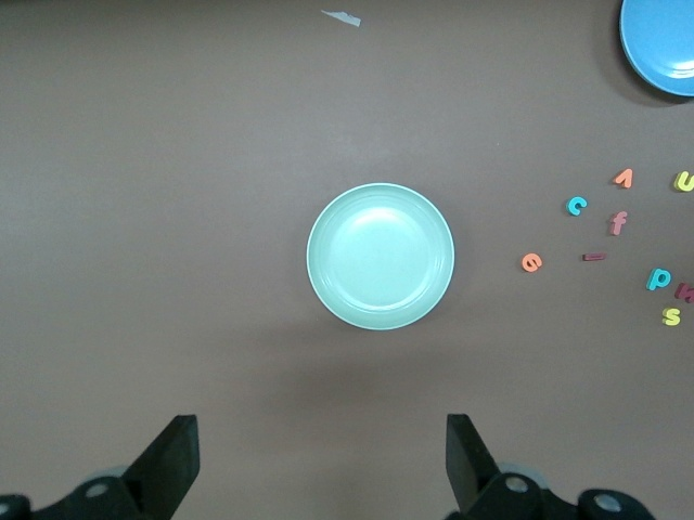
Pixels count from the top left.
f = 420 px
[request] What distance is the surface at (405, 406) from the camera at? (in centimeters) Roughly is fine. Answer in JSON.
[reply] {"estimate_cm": 61}
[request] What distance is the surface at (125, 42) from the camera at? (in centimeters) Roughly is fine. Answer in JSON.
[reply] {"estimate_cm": 56}
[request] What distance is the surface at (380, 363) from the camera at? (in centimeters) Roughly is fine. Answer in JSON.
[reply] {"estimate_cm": 60}
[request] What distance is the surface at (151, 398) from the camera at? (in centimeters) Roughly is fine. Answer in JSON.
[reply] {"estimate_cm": 61}
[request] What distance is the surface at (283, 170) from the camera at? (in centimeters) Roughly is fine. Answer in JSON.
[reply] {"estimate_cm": 58}
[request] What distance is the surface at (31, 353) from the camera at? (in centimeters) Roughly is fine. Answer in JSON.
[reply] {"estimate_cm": 61}
